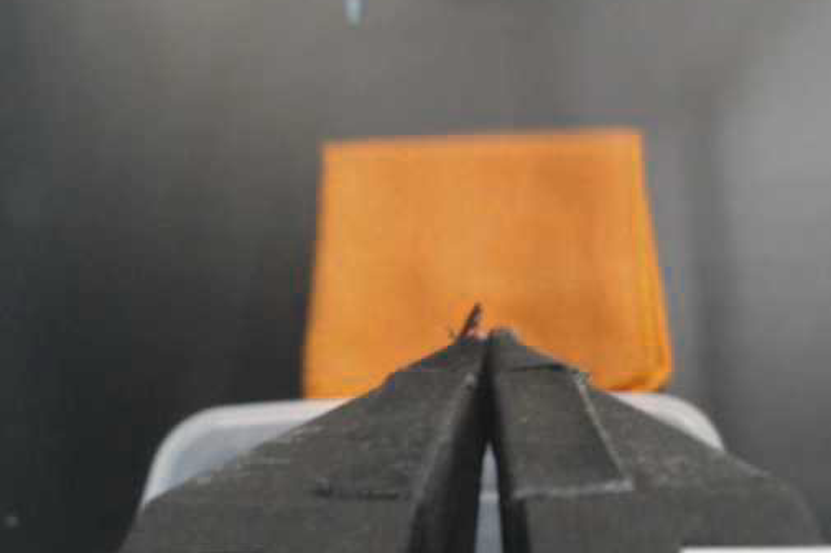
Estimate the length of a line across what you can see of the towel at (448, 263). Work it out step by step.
Real size ≈ 15.9 cm
Edges: (316, 265), (656, 260)
Size in the image = √((656 - 316)² + (265 - 260)²) = 340 px
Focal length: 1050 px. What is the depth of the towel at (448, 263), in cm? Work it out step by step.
Distance = focal length × real size / size in the image = 1050 × 15.9 / 340 = 49.1 cm
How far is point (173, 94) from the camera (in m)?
0.550
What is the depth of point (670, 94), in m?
0.538
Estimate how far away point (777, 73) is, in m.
0.545
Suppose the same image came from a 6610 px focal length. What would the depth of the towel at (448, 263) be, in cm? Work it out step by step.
Distance = focal length × real size / size in the image = 6610 × 15.9 / 340 = 309.1 cm
